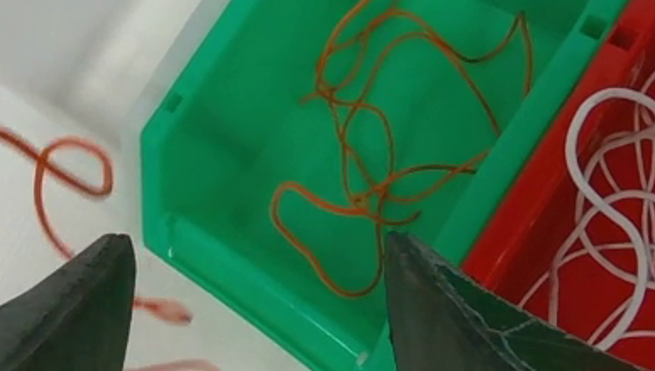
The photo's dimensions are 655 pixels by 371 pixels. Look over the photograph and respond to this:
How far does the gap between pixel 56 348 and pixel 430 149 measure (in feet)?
0.776

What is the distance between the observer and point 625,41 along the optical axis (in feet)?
0.764

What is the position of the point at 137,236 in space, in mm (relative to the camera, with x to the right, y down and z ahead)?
(-90, 24, 342)

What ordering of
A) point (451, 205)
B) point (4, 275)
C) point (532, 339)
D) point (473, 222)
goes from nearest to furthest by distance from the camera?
point (532, 339) < point (473, 222) < point (451, 205) < point (4, 275)

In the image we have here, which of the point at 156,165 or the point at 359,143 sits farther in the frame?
the point at 359,143

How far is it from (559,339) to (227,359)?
242mm

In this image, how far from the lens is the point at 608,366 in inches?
3.34

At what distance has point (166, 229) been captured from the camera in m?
0.288

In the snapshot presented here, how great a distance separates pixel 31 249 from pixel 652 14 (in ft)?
0.952

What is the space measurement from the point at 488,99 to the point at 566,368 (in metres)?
0.238

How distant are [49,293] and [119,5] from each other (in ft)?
0.992

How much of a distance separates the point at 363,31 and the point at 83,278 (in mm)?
239

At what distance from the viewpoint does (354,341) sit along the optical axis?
0.262 m

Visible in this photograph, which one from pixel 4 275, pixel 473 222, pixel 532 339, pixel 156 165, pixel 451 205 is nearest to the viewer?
pixel 532 339

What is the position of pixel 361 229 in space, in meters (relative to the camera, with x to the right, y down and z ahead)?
(0.013, 0.018, 0.313)

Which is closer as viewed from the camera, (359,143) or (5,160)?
(359,143)

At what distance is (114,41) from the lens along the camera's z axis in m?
0.373

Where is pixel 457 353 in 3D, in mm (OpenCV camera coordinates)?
(16, 21, 96)

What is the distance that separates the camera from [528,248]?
237 millimetres

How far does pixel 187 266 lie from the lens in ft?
0.971

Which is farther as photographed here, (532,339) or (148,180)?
(148,180)

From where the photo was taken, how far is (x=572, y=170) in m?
0.217

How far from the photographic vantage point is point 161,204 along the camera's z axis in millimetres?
282
